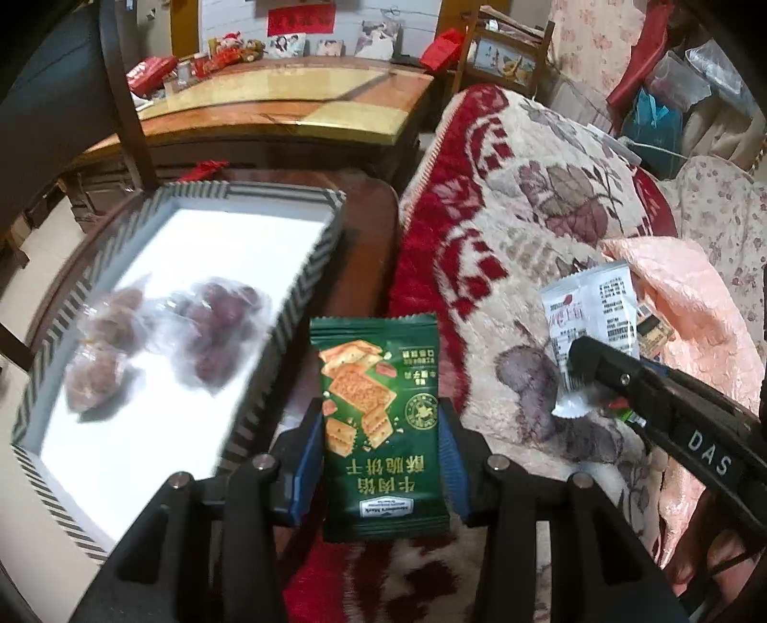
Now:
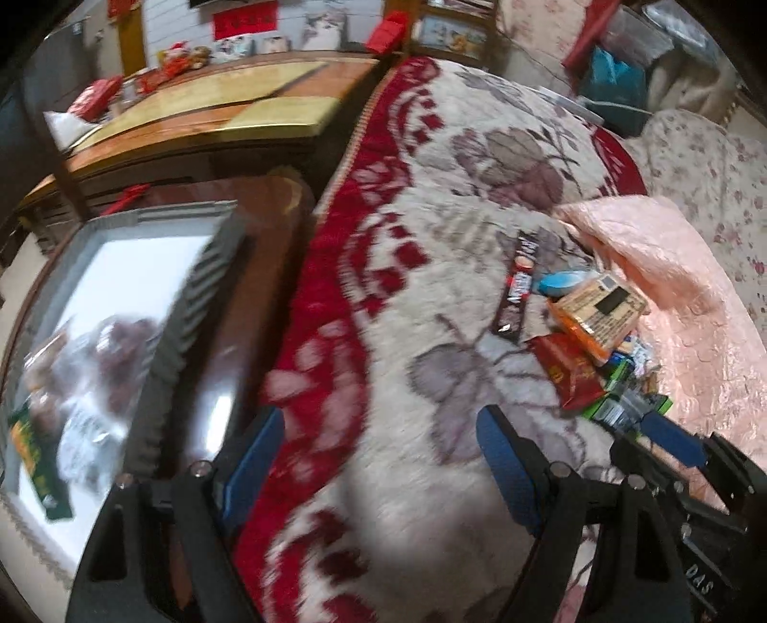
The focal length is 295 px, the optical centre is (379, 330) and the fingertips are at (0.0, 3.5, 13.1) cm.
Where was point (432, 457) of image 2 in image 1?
[516, 436]
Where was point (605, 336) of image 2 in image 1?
[642, 352]
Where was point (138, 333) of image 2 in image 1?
[240, 300]
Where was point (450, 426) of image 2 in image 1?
[531, 412]
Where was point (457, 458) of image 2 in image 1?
[534, 439]
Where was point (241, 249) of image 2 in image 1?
[340, 240]
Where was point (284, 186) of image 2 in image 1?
[375, 188]
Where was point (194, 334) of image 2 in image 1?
[303, 309]
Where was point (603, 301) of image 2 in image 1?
[640, 325]
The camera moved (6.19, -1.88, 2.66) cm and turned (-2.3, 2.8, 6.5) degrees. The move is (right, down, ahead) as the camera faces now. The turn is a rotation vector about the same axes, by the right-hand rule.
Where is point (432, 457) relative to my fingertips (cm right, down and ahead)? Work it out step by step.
Same point in image 1: (516, 436)
Lens distortion: too large to triangulate
Estimated depth ≈ 15.9 cm
Right of the camera ≈ 3.1 cm
Down from the camera ≈ 7.4 cm
From the fingertips = (right, down, depth) − fingertips = (3.1, 7.4, 15.9) − (0.0, 3.5, 13.1) = (3.1, 3.9, 2.8) cm
Between the fingers? no
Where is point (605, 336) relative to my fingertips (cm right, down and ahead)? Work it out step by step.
Same point in image 1: (642, 352)
Lens distortion: too large to triangulate
Estimated depth ≈ 17.0 cm
Right of the camera ≈ 16.6 cm
Down from the camera ≈ 0.4 cm
From the fingertips = (right, down, depth) − fingertips = (16.6, 0.4, 17.0) − (0.0, 3.5, 13.1) = (16.6, -3.1, 3.9) cm
Between the fingers? no
